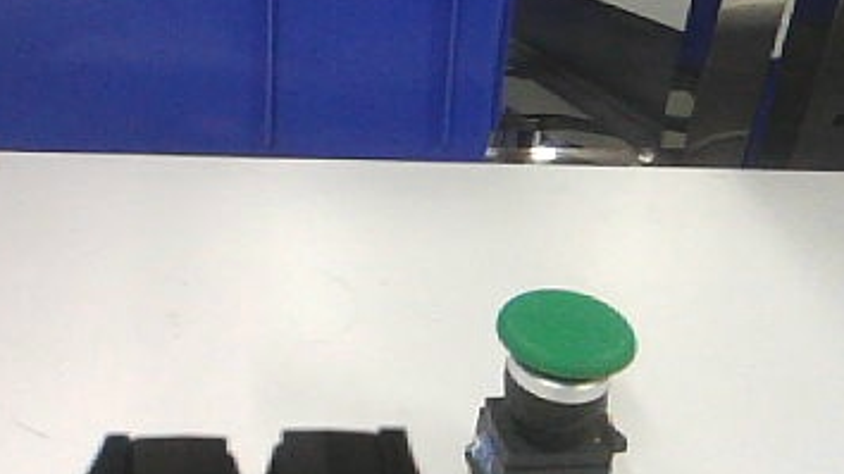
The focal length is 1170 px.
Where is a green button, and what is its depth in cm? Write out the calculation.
Location: (568, 337)
Edge pixels: (499, 334), (633, 334)
Apparent span = 633 − 499 = 134 px
Physical span ≈ 3.6 cm
Depth = focal length × physical span / apparent span = 1170 × 3.6 / 134 = 31.4 cm
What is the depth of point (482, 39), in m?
0.626
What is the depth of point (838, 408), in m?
0.411
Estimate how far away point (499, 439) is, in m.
0.329
